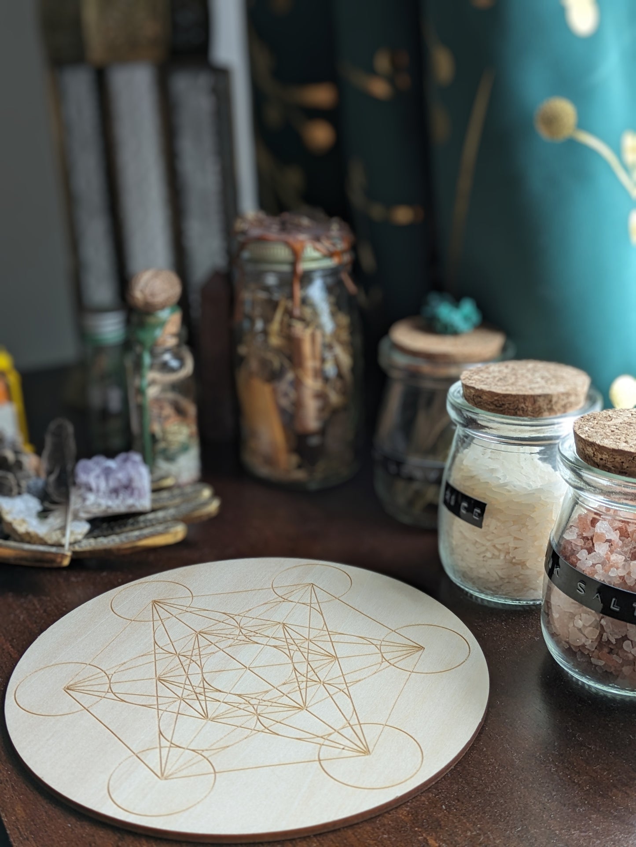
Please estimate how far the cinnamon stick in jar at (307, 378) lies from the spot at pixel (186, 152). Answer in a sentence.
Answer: That's roughly 20.8 cm.
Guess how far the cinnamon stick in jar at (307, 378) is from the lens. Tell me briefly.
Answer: Estimated at 74.5 cm.
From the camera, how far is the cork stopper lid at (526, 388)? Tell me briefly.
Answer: Close to 62.3 cm.
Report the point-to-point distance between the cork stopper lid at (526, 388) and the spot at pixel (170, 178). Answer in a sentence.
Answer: I get 34.9 cm.
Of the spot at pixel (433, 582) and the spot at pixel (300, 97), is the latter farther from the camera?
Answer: Yes
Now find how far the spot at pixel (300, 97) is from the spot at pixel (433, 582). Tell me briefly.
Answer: Straight line: 36.6 cm.
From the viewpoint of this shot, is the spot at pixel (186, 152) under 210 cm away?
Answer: Yes
